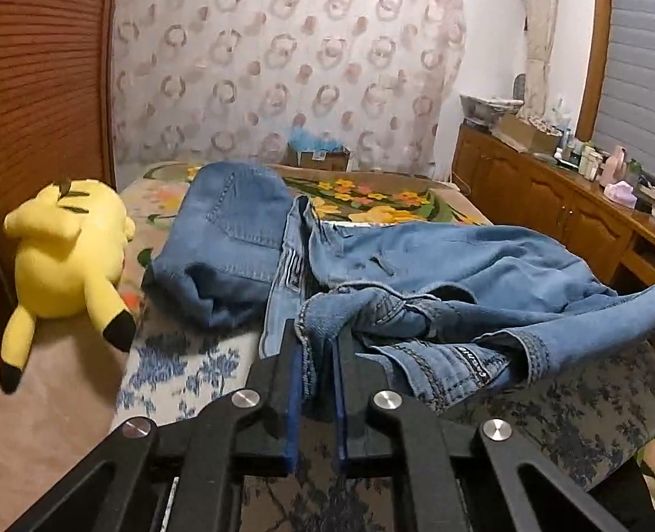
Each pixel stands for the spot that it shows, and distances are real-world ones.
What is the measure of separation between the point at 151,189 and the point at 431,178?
183.3 centimetres

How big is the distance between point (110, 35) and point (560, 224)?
2.024 metres

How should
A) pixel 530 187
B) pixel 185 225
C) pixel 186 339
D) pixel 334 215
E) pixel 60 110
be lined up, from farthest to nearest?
pixel 530 187 > pixel 334 215 > pixel 60 110 > pixel 185 225 > pixel 186 339

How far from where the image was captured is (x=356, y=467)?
66 millimetres

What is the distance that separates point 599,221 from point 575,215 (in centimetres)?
15.3

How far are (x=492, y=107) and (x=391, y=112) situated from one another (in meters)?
0.661

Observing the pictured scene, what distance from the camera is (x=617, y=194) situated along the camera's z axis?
3.862 feet

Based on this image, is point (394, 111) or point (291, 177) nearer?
point (291, 177)

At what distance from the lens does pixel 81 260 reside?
48.2 centimetres

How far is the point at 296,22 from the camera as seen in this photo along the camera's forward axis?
1.680 metres

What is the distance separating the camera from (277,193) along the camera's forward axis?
17.88 inches

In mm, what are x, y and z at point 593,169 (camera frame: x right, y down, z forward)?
(1407, -476, 1427)

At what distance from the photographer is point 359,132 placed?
2.099m

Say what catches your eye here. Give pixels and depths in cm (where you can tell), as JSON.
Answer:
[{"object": "floral cushion", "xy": [188, 364], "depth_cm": 27.8}, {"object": "jeans", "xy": [441, 272]}]

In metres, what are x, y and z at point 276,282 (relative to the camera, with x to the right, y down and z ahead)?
(-0.046, 0.016, 0.323)

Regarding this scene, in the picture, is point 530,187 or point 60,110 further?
point 530,187

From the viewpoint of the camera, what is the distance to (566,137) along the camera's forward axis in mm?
1641

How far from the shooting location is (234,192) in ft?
1.468
